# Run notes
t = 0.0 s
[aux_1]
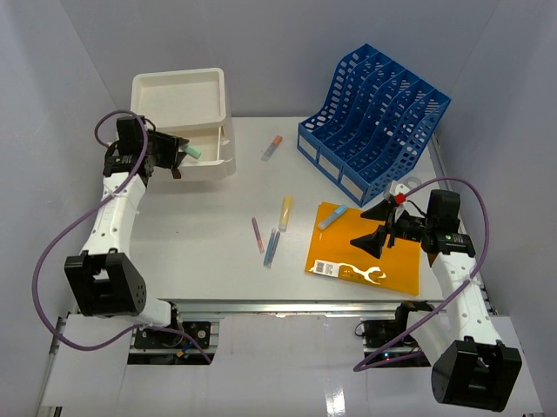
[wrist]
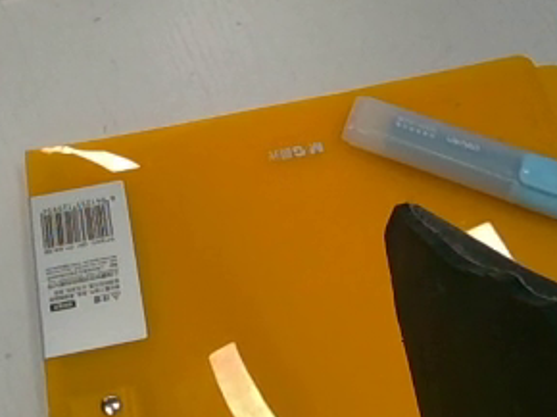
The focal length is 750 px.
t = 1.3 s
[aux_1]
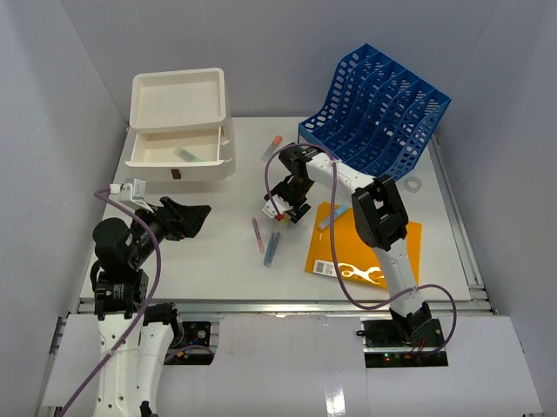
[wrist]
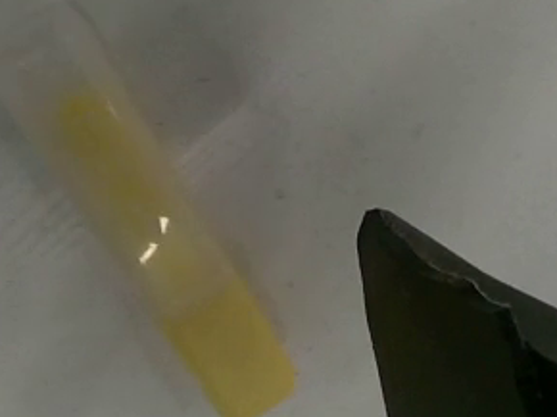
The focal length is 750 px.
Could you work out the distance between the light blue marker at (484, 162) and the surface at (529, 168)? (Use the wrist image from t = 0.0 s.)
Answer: about 1.7 cm
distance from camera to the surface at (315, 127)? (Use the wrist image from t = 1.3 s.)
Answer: about 19.1 cm
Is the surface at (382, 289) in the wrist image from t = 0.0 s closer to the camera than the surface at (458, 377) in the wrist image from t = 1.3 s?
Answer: no
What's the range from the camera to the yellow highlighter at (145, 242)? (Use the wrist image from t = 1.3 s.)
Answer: about 17.5 cm
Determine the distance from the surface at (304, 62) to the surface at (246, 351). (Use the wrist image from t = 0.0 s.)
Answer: about 13.8 cm
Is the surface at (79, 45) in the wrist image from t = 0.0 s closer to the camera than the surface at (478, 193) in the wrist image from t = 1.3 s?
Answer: no
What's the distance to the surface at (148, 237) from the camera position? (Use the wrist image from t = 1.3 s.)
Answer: about 17.4 cm
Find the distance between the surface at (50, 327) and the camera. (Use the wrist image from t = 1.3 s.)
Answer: about 18.9 cm
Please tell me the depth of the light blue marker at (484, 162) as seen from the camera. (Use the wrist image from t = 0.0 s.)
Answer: about 32.0 cm
